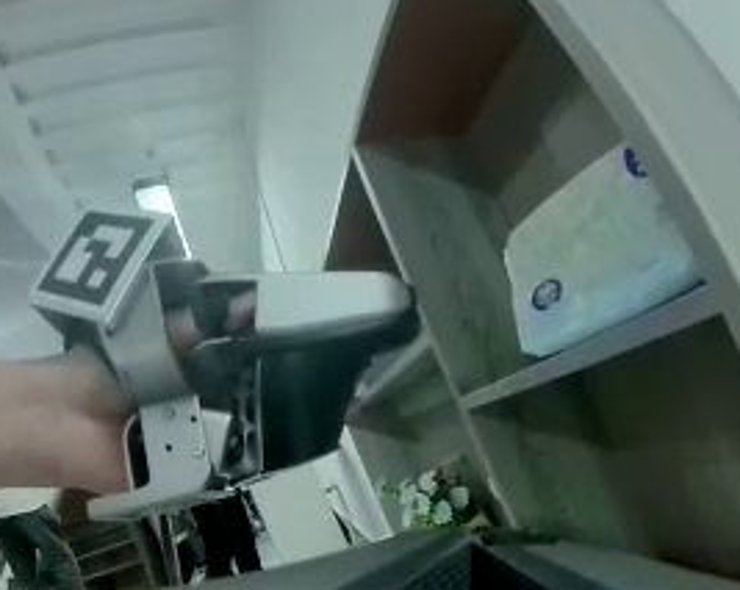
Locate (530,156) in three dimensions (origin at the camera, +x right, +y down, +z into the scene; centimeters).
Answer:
(14.8, -13.5, 36.8)

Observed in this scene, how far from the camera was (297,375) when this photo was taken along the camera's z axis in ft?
0.758

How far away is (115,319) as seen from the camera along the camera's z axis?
0.181 m

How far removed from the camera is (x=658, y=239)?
17.0 cm

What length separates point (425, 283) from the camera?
0.379 meters

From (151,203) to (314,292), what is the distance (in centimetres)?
247.8

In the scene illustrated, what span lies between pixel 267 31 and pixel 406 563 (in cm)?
168.4

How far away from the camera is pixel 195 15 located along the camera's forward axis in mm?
1737

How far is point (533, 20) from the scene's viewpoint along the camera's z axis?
315mm

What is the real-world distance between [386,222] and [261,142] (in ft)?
5.877

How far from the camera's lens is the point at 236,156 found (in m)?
2.677

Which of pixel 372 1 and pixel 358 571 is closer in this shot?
pixel 358 571

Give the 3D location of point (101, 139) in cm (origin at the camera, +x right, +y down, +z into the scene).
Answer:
(-152.0, -85.5, 218.8)

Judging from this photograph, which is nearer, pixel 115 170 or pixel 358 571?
pixel 358 571

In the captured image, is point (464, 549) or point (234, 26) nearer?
point (464, 549)

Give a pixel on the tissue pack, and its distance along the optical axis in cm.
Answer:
[602,264], 20.3 cm

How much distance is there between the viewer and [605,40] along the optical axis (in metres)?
0.146

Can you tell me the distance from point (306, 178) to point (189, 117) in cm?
141.1
